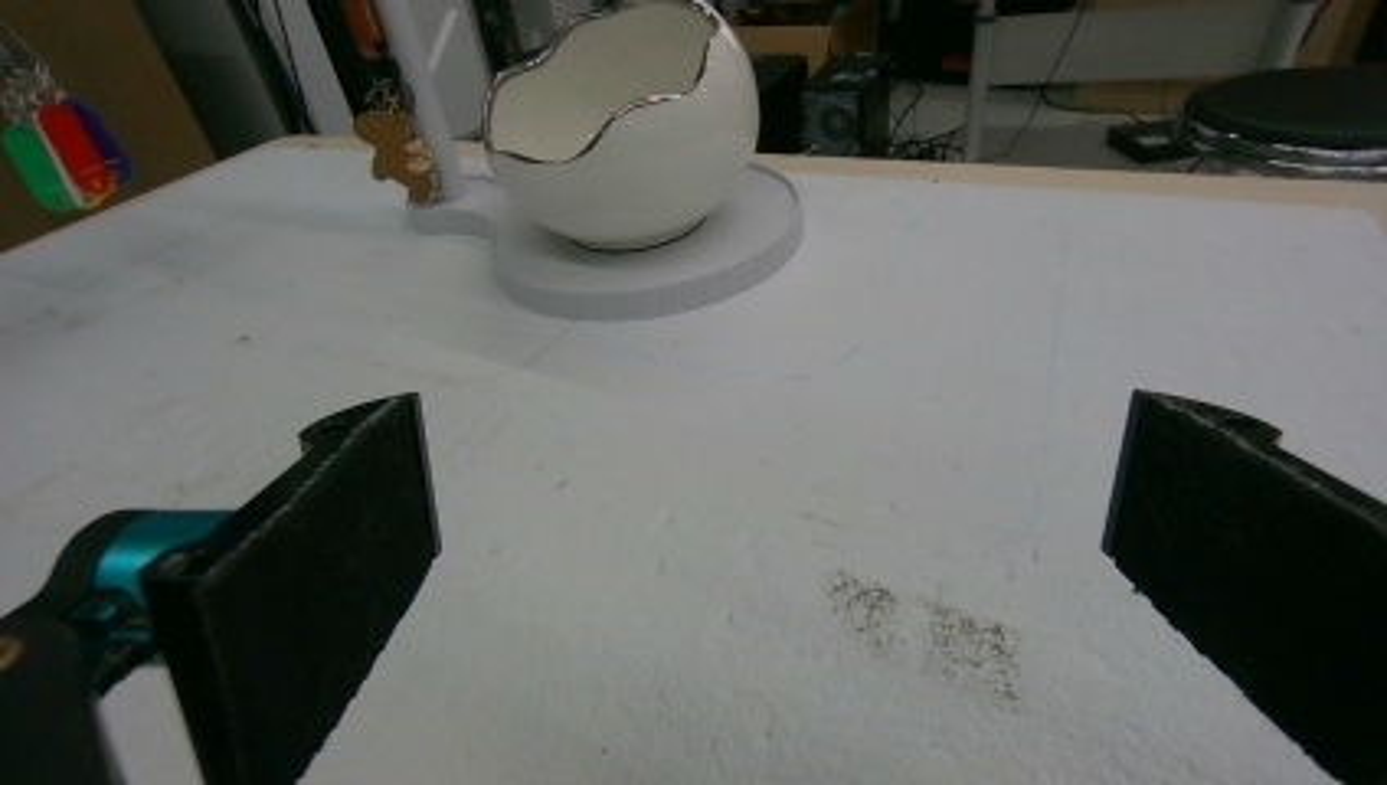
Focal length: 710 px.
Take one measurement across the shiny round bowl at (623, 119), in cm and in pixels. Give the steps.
True size ≈ 12.1 cm
Opposite edges: (521, 208), (739, 47)
Size in the image = √((739 − 521)² + (208 − 47)²) = 271 px
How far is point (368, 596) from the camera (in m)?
0.074
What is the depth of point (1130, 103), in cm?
208.1
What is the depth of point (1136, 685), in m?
0.168
